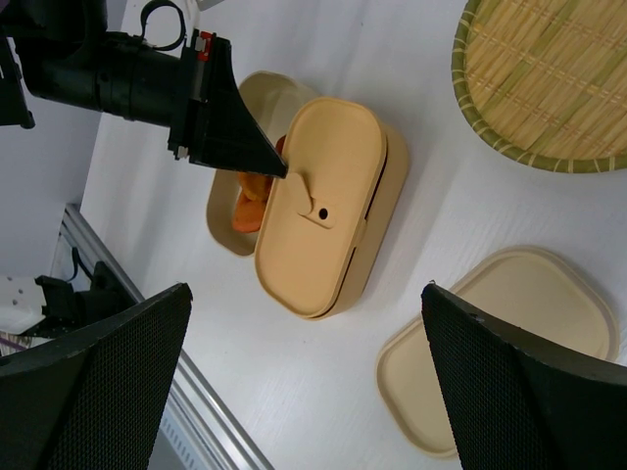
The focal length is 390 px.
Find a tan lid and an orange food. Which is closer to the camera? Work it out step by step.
Tan lid: at (336, 146), depth ≈ 31.9 cm
Orange food: at (249, 211), depth ≈ 42.1 cm
Compare the depths: 31.9 < 42.1
Closer: tan lid
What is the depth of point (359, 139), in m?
0.30
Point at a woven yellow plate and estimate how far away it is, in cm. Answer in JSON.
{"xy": [541, 64], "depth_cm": 26.2}
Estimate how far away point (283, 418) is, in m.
0.43
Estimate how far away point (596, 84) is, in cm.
24.3
